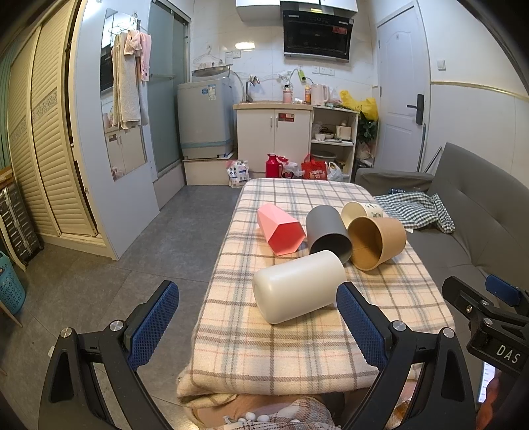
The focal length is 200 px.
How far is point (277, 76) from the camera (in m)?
1.771
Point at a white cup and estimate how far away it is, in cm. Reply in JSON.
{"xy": [353, 209], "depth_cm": 37.7}
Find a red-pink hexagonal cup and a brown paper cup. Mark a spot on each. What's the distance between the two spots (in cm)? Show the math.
Red-pink hexagonal cup: at (283, 232), depth ≈ 32.4 cm
Brown paper cup: at (390, 237), depth ≈ 26.7 cm
Difference in the image plane ≈ 16.4 cm
Depth difference = 32.4 - 26.7 = 5.7 cm
Straight-line distance = √(difference in the image plane² + depth difference²) = √(16.4² + 5.7²) = 17.4 cm
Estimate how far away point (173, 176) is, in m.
1.771
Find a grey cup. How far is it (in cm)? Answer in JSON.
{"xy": [326, 229], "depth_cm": 29.4}
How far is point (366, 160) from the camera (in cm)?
201.2
